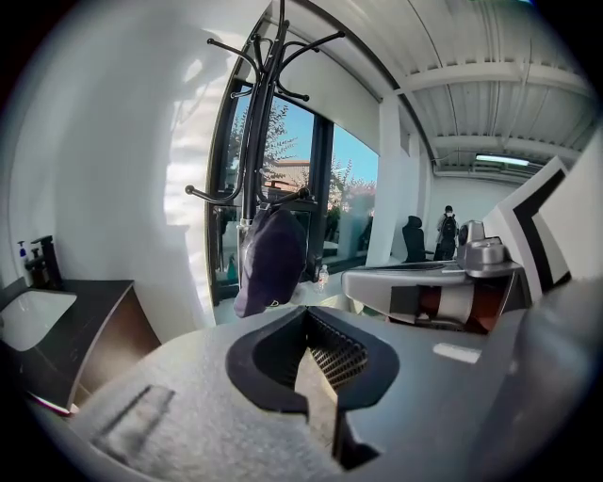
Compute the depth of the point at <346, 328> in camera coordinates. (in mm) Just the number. 72
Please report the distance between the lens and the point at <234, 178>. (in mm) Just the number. 701
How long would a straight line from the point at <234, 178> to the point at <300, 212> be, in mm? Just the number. 561
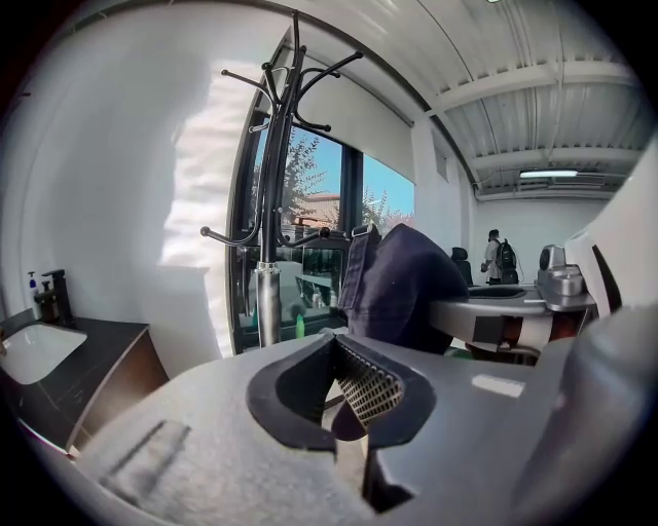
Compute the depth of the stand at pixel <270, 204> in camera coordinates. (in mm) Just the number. 284
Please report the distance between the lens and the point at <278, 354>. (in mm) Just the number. 74
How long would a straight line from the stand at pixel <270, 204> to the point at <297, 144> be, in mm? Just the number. 858
